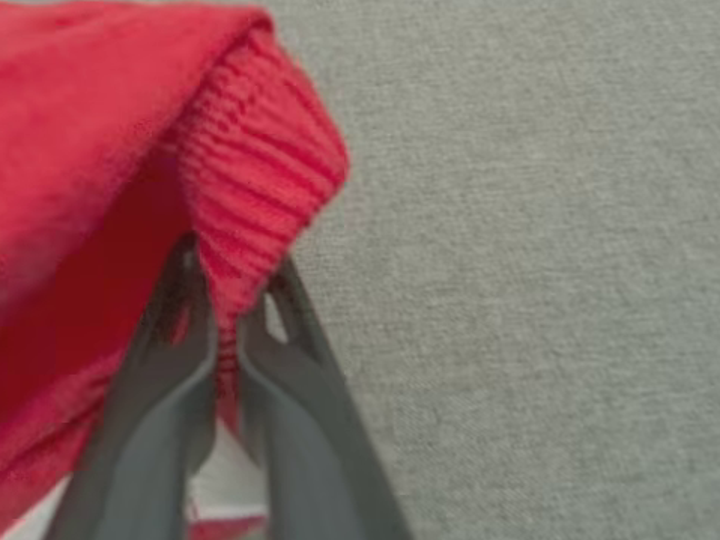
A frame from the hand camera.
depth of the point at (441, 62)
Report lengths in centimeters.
24.3 cm.

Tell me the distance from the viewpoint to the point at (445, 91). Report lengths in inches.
9.3 in.

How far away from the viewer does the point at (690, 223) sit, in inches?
8.2 in.

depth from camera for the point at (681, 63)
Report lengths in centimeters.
24.7 cm.

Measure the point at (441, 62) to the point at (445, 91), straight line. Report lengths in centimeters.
1.4 cm.

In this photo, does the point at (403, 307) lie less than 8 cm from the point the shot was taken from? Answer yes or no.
No.

